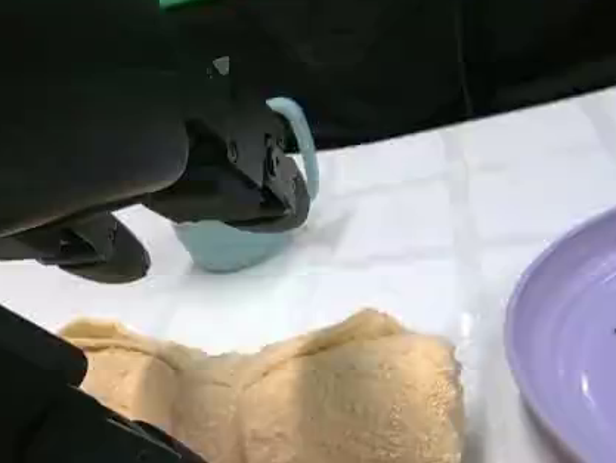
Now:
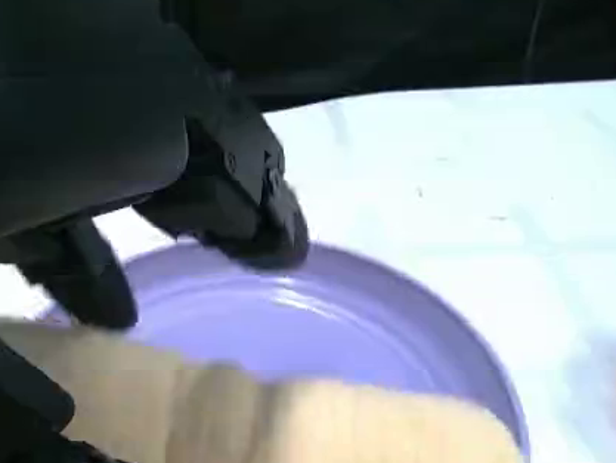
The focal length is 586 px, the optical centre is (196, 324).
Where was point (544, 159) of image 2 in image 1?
out of view
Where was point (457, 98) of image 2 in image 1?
out of view
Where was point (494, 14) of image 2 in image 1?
out of view
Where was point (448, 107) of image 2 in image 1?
out of view
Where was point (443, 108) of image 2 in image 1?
out of view
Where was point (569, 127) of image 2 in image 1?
out of view
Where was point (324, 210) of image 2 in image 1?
out of view
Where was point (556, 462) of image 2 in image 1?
out of view
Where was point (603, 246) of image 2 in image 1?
out of view
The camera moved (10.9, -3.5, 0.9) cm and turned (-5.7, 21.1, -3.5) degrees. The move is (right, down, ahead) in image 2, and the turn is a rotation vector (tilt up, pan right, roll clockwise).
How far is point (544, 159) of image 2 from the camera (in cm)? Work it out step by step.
Same point in image 1: out of view, so can't triangulate
Estimated depth ≈ 36.2 cm
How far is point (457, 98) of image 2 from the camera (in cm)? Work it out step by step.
Same point in image 1: out of view, so can't triangulate
Estimated depth ≈ 43.2 cm
